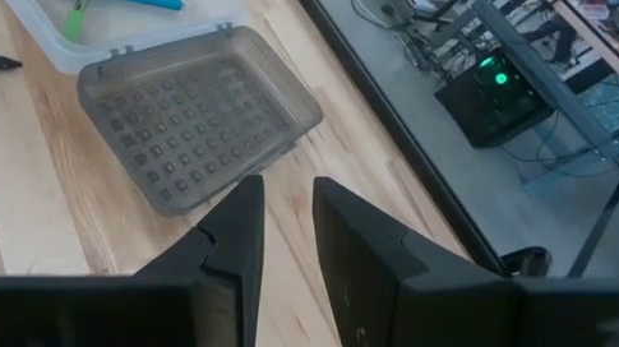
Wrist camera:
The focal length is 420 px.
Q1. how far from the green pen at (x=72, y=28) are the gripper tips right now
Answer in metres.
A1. 0.307 m

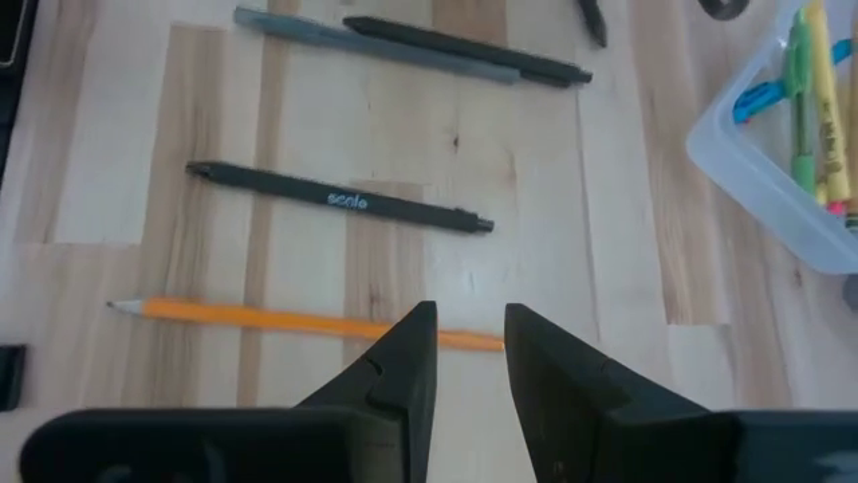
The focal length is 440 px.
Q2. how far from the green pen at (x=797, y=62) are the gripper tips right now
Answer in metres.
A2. 0.306 m

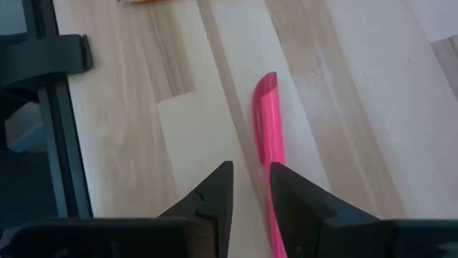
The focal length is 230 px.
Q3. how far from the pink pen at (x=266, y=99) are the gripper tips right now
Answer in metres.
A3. 0.049 m

